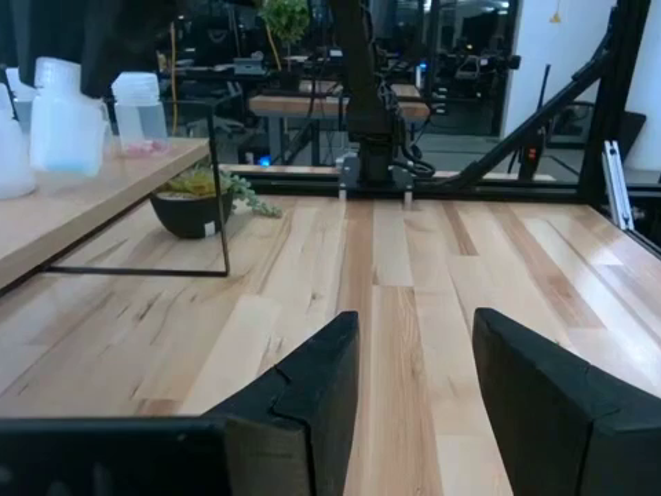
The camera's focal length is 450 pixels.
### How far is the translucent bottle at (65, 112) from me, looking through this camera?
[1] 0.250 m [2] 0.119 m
[1]

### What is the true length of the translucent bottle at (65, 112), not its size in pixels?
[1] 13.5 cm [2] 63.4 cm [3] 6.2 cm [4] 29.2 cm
[3]

